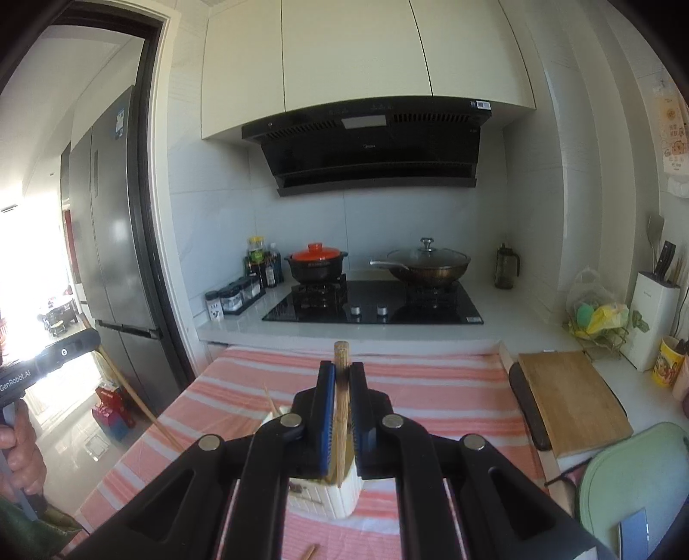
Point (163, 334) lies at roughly 33.6 inches from the camera.
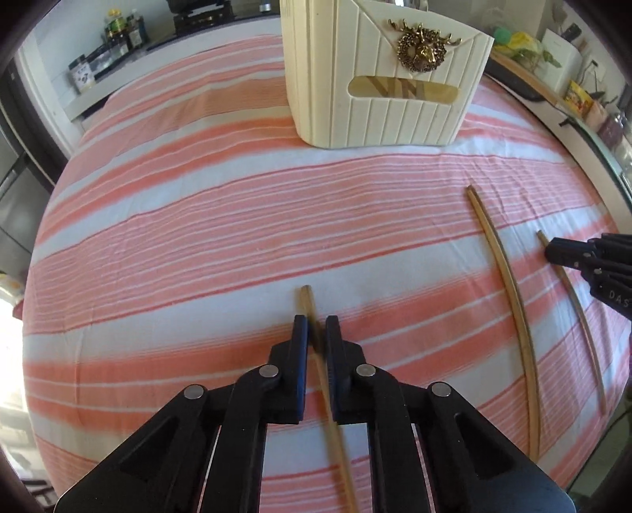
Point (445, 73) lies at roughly 4.7 inches from the camera.
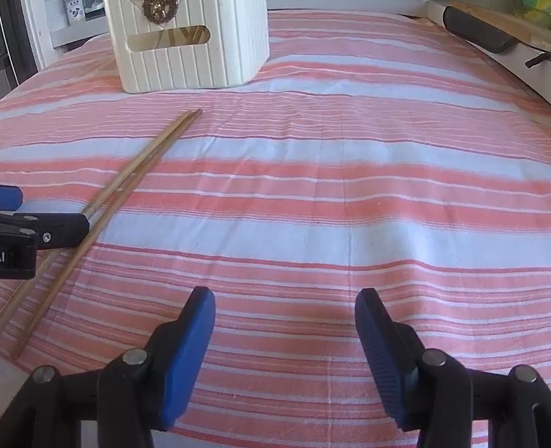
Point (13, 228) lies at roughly 4.2 inches from the camera.
